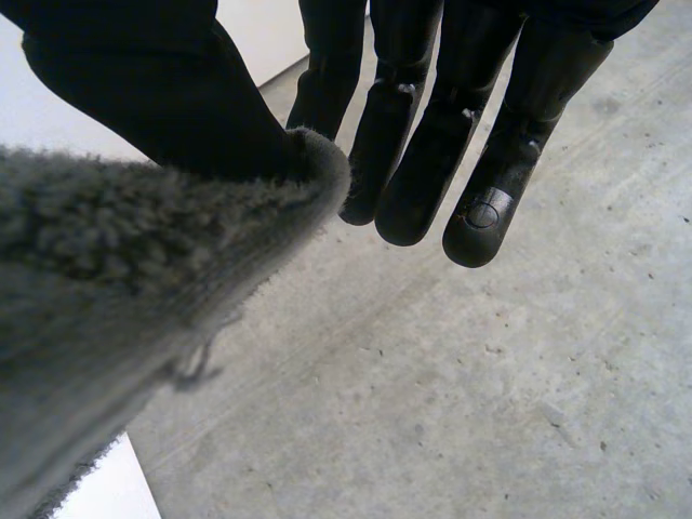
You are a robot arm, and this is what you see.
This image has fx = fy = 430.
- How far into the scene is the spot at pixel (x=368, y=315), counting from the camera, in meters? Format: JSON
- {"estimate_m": 0.726}
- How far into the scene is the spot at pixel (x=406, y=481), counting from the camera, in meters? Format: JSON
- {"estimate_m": 0.617}
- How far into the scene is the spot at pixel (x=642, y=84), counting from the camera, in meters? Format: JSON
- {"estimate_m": 0.810}
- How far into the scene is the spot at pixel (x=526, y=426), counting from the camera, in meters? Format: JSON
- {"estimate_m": 0.617}
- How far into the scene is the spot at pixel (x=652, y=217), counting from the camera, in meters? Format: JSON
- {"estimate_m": 0.703}
